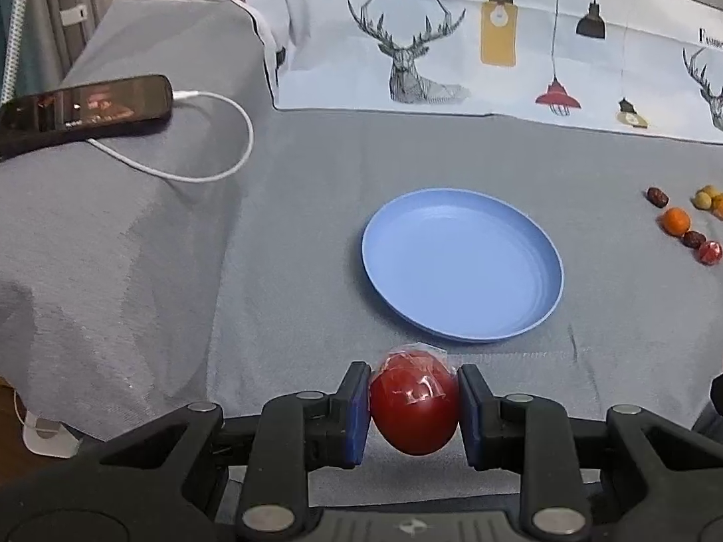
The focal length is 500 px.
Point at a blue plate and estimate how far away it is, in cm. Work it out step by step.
Position in the image: (458, 263)
Endpoints: (364, 232), (560, 297)
Size in pixels = sqrt((560 - 364)^2 + (297 - 232)^2) = 206 px
Physical size: about 20.2 cm
Distance from the camera = focal length * physical size / size in pixels = 500 * 20.2 / 206 = 49.0 cm
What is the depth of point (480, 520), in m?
0.061
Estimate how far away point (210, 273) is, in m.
0.397
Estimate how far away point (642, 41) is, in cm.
77.8
